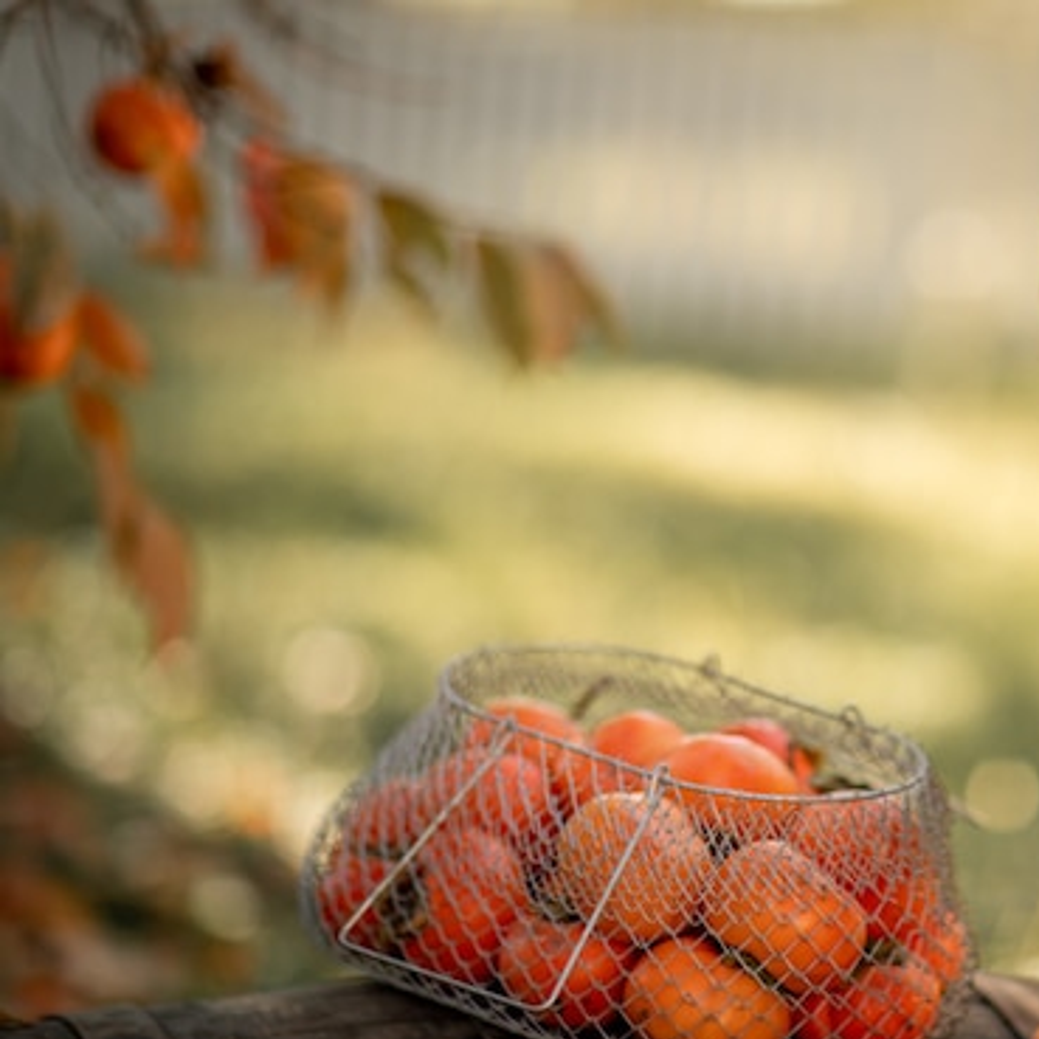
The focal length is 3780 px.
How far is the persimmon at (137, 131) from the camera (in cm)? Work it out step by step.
Endpoints: (87, 125), (200, 125)
True span ≈ 6.7 cm
Span in pixels = 200 - 87 = 113 px
Distance from the camera = focal length × true span / span in pixels = 3780 × 6.7 / 113 = 224.1 cm
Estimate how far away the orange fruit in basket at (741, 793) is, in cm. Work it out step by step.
Endpoints: (665, 754), (788, 821)
True span ≈ 6.3 cm
Span in pixels = √((788 - 665)² + (821 - 754)²) = 140 px
Distance from the camera = focal length × true span / span in pixels = 3780 × 6.3 / 140 = 170.1 cm
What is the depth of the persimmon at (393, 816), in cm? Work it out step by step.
Endpoints: (426, 780), (355, 850)
True span ≈ 4.6 cm
Span in pixels = √((426 - 355)² + (850 - 780)²) = 100 px
Distance from the camera = focal length × true span / span in pixels = 3780 × 4.6 / 100 = 173.9 cm
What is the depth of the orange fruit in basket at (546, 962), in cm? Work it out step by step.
Endpoints: (501, 944), (620, 998)
True span ≈ 5.7 cm
Span in pixels = √((620 - 501)² + (998 - 944)²) = 131 px
Distance from the camera = focal length × true span / span in pixels = 3780 × 5.7 / 131 = 164.5 cm
